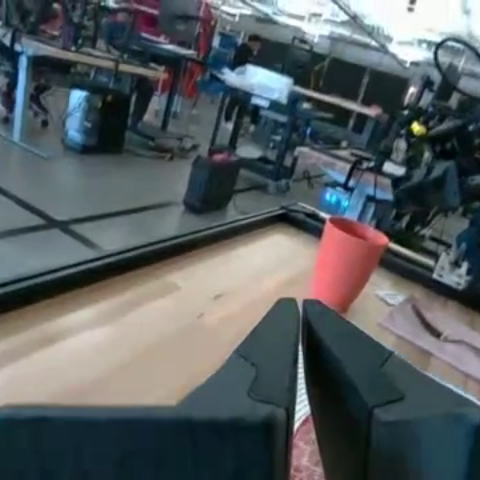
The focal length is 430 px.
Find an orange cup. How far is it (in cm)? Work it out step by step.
Location: (348, 264)
Endpoints: (318, 251), (369, 276)
Apparent span = √((369 − 318)² + (276 − 251)²) = 57 px
Physical span ≈ 6.8 cm
Distance = focal length × physical span ÷ apparent span = 430 × 6.8 ÷ 57 = 51.3 cm
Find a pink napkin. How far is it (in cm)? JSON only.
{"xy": [475, 359], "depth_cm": 51.6}
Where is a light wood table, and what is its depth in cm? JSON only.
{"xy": [90, 339], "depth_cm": 35.7}
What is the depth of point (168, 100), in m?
4.908
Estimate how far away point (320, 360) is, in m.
0.084
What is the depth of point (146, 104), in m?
4.342
